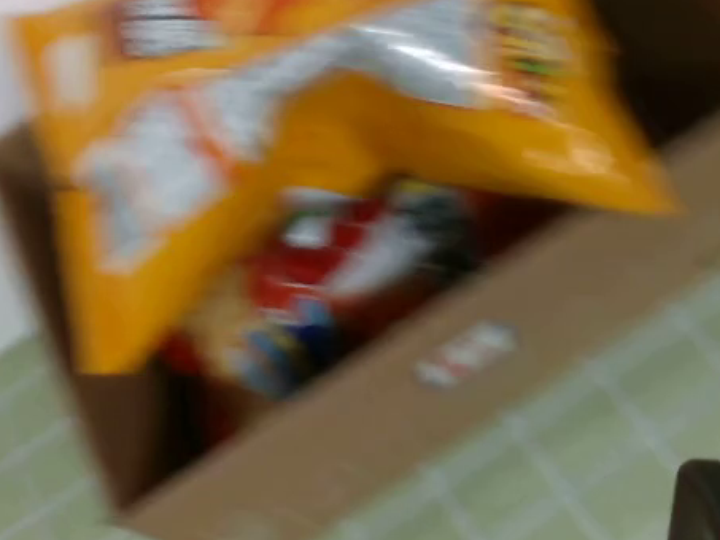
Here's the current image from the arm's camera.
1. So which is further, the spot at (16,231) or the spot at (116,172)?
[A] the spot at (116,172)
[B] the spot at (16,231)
[B]
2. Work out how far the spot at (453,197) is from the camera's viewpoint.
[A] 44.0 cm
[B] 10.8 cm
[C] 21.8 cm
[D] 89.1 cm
[A]
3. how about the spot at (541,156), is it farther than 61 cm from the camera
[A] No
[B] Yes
[A]
